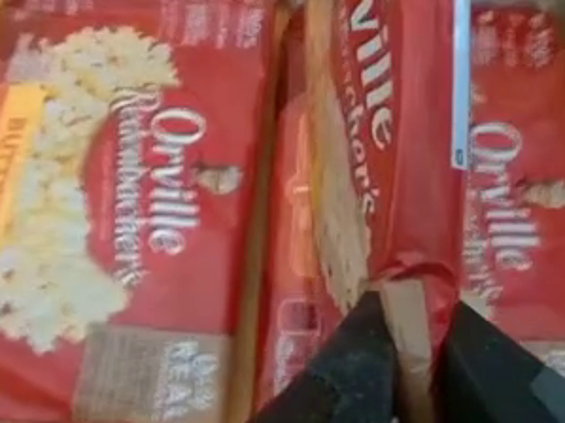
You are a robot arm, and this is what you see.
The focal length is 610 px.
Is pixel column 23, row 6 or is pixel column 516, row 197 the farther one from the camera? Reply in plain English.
Between pixel column 516, row 197 and pixel column 23, row 6, the one that lies farther from the camera is pixel column 23, row 6.
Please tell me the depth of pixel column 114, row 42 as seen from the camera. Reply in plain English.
In camera coordinates, pixel column 114, row 42 has a depth of 0.210 m.
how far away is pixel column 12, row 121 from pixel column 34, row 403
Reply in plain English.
Measured point to point, pixel column 34, row 403 and pixel column 12, row 121 are 0.088 m apart.
